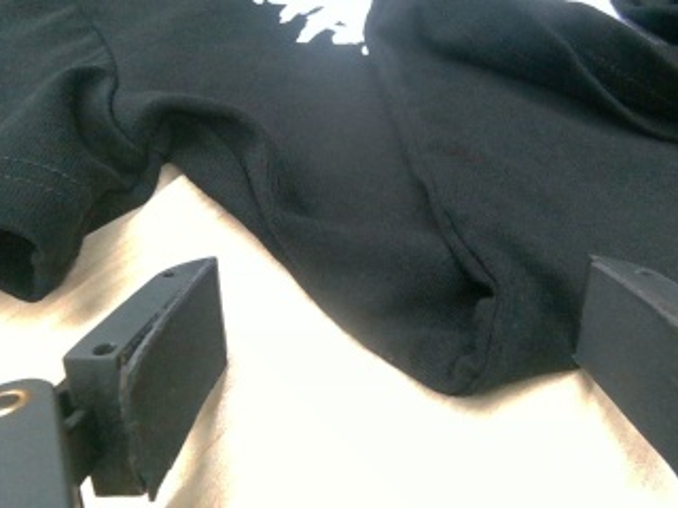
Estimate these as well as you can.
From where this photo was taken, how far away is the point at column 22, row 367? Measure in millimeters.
102 mm.

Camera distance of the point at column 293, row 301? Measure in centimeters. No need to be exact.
11 cm.

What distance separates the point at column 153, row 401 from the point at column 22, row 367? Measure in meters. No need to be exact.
0.05 m.

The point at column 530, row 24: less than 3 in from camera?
Nope.

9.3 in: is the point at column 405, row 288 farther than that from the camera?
Nope.

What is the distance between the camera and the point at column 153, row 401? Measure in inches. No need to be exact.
3 in.

